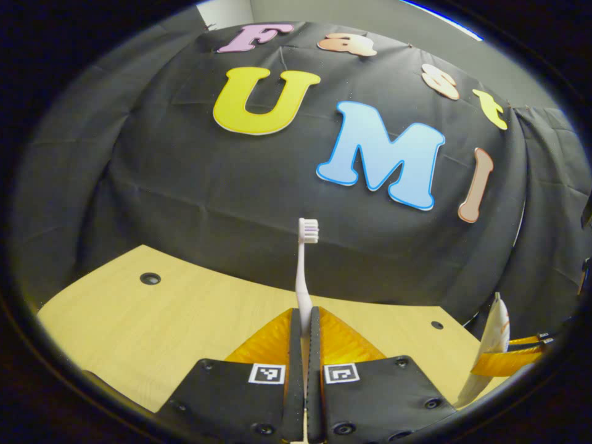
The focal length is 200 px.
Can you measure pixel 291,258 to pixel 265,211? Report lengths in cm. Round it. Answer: Around 17 centimeters
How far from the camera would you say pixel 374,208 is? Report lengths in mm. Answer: Around 519 millimeters
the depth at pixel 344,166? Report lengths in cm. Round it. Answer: Around 49 centimeters
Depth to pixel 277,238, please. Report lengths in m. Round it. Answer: Around 0.55 meters
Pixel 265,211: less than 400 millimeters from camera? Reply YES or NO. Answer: NO
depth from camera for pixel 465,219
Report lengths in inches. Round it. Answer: Around 18 inches
